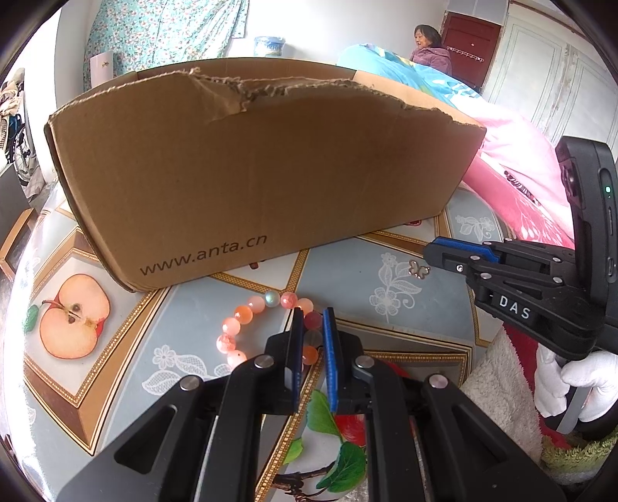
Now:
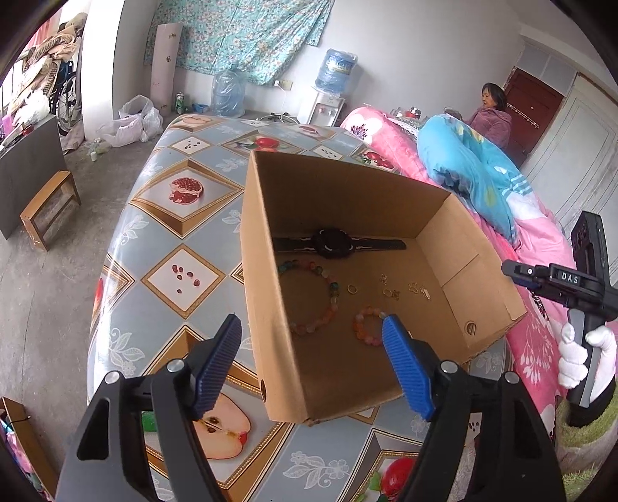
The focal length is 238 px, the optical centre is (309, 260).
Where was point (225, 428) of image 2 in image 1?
[84, 315]
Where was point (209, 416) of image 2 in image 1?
[73, 303]
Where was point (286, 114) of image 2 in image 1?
hidden
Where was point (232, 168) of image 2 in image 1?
hidden
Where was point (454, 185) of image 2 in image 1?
hidden
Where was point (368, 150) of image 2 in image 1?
hidden
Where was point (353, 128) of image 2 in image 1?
hidden
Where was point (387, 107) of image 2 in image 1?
hidden
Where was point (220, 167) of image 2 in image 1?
hidden
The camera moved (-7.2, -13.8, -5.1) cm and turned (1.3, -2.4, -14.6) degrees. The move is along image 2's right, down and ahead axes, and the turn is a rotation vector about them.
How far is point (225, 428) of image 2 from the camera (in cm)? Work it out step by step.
Same point in image 1: (84, 315)
Lens distortion: too large to triangulate
Depth by eye ≈ 15.1 cm
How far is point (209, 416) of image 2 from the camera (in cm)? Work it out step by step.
Same point in image 1: (73, 303)
Lens distortion: too large to triangulate
Depth by eye ≈ 15.3 cm
